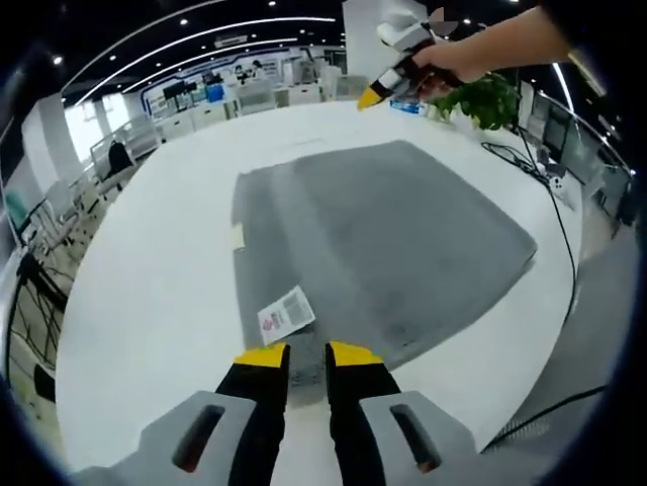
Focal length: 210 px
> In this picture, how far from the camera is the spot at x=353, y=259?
About 21.0 cm
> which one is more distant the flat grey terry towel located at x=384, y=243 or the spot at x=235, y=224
The spot at x=235, y=224
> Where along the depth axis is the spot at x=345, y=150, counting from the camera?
About 40.8 cm
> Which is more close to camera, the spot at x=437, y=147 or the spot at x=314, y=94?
The spot at x=437, y=147
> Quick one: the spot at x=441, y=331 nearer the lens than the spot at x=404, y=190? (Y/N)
Y
